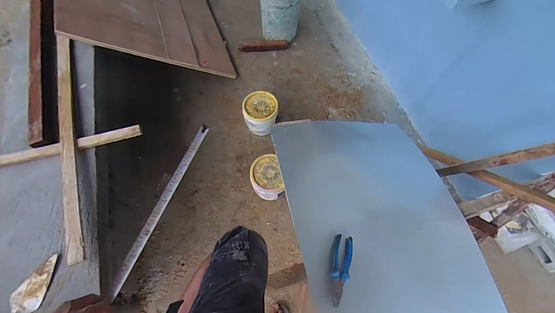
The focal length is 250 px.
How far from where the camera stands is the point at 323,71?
177.4 cm

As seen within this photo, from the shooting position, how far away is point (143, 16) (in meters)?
1.400

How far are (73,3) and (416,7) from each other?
5.411ft

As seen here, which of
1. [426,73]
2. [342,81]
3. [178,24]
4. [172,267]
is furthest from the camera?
[342,81]

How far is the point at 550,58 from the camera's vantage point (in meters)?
0.906

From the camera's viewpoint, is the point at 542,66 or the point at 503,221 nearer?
the point at 542,66

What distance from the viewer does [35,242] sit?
83.3cm

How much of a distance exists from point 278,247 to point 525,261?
130.7 centimetres

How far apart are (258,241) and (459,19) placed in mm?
1248

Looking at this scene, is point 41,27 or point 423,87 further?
point 423,87

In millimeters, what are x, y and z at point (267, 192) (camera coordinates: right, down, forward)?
(-47, 179, 1246)

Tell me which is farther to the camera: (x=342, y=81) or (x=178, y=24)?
(x=342, y=81)

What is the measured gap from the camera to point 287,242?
4.293 ft

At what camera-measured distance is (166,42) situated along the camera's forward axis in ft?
4.625

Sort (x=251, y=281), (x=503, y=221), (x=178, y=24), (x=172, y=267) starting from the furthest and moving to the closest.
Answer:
(x=178, y=24) → (x=172, y=267) → (x=503, y=221) → (x=251, y=281)

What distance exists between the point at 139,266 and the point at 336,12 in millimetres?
2204

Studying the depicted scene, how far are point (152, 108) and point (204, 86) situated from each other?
1.160 feet

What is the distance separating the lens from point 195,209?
1364 millimetres

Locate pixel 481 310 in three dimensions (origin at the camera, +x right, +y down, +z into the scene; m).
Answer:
(0.667, 0.504, 0.818)

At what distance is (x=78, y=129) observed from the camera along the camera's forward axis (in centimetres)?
96.5

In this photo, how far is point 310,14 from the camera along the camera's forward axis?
195.0cm

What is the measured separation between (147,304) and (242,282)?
0.965 m

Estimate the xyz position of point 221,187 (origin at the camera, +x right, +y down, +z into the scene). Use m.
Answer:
(-0.319, 0.176, 1.419)
